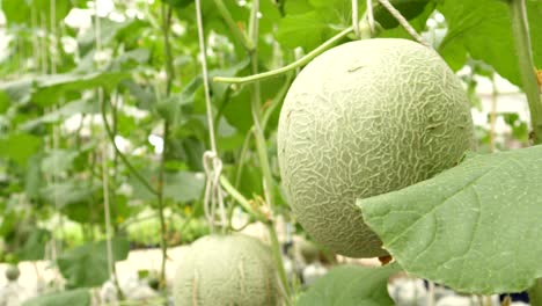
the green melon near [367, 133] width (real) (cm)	14
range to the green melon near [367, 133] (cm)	65
